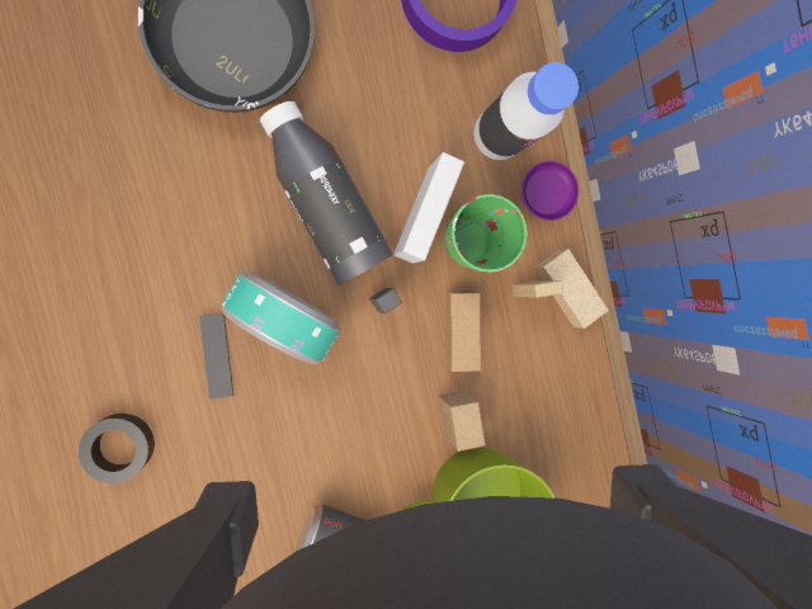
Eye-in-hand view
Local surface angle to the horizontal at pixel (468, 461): 85°
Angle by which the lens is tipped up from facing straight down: 9°
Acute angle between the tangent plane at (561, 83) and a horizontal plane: 0°
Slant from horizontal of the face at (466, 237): 0°
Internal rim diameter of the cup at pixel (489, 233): 0.053 m
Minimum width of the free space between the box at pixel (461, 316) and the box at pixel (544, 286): 0.034 m
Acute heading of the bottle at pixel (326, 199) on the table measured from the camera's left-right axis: 61°
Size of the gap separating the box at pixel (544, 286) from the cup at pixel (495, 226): 0.028 m
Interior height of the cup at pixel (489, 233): 0.070 m
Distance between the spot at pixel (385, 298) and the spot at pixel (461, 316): 0.076 m
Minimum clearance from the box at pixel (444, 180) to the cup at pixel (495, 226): 0.008 m
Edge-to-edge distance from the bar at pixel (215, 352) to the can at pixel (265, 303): 0.016 m
